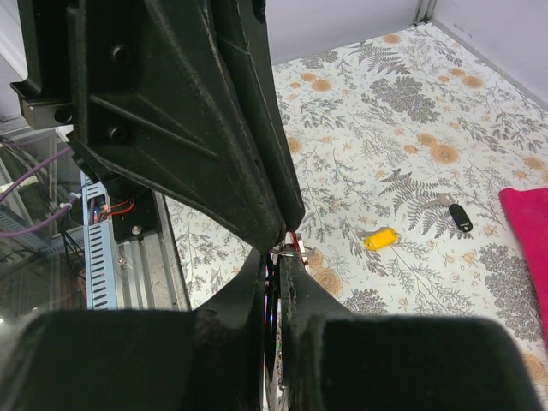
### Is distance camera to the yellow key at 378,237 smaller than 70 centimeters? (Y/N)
Y

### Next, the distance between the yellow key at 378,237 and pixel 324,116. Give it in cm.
27.2 centimeters

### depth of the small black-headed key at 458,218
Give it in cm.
49.2 centimeters

